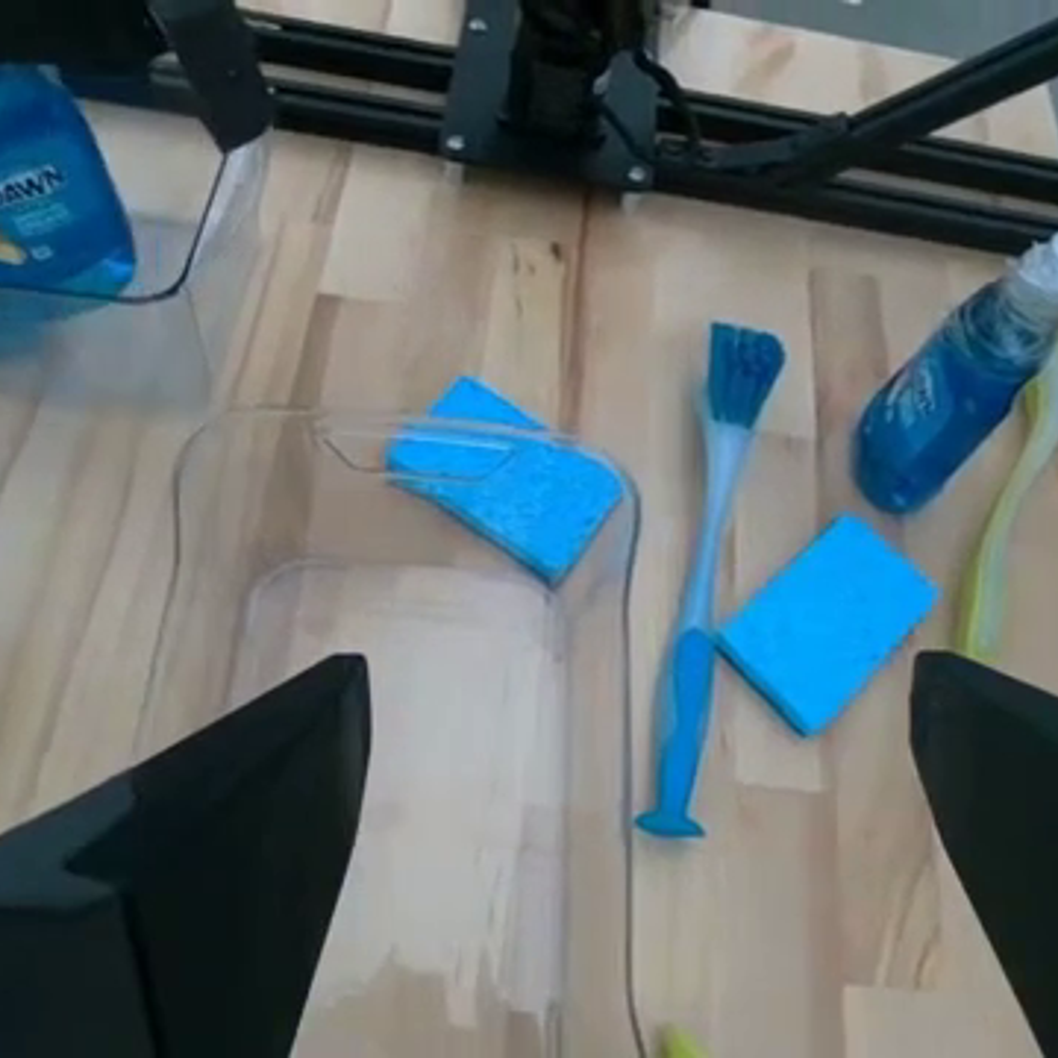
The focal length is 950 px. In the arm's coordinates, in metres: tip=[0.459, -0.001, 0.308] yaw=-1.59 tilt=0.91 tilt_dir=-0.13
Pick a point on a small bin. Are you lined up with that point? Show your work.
Small bin: pixel (474, 965)
Where the gripper would land if lowered straight down: (480, 997)
Gap right in the image ≈ -0.003 m
Gap up in the image ≈ 0.011 m
Image right, in the arm's axes = (cos(yaw), sin(yaw)) = (cos(-1.59), sin(-1.59)) = (-0.019, -1.000)
Image up, in the arm's axes = (-sin(yaw), cos(yaw)) = (1.000, -0.019)
Move = gap right · image right + gap up · image up = -0.003 · (-0.019, -1.000) + 0.011 · (1.000, -0.019) = (0.011, 0.003) m
Goal = tip + move = (0.459, -0.001) + (0.011, 0.003) = (0.470, 0.002) m
Length of the move = √(0.011² + 0.003²) = 0.011 m
Lined up (within 0.02 m)? 0.011 < 0.02, so yes
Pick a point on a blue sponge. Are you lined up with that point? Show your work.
Blue sponge: pixel (844, 601)
Where the gripper would land if lowered straight down: (480, 997)
Gap right in the image ≈ 0.166 m
Gap up in the image ≈ 0.173 m
Image right, in the arm's axes = (cos(yaw), sin(yaw)) = (cos(-1.59), sin(-1.59)) = (-0.019, -1.000)
Image up, in the arm's axes = (-sin(yaw), cos(yaw)) = (1.000, -0.019)
Move = gap right · image right + gap up · image up = 0.166 · (-0.019, -1.000) + 0.173 · (1.000, -0.019) = (0.170, -0.169) m
Goal = tip + move = (0.459, -0.001) + (0.170, -0.169) = (0.629, -0.170) m
Length of the move = √(0.170² + (-0.169)²) = 0.240 m
Lined up (within 0.02 m)? 0.240 ≥ 0.02, so no
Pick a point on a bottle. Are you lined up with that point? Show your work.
Bottle: pixel (938, 409)
Where the gripper would land if lowered straight down: (480, 997)
Gap right in the image ≈ 0.195 m
Gap up in the image ≈ 0.241 m
Image right, in the arm's axes = (cos(yaw), sin(yaw)) = (cos(-1.59), sin(-1.59)) = (-0.019, -1.000)
Image up, in the arm's axes = (-sin(yaw), cos(yaw)) = (1.000, -0.019)
Move = gap right · image right + gap up · image up = 0.195 · (-0.019, -1.000) + 0.241 · (1.000, -0.019) = (0.237, -0.200) m
Goal = tip + move = (0.459, -0.001) + (0.237, -0.200) = (0.696, -0.201) m
Length of the move = √(0.237² + (-0.200)²) = 0.310 m
Lined up (within 0.02 m)? 0.310 ≥ 0.02, so no
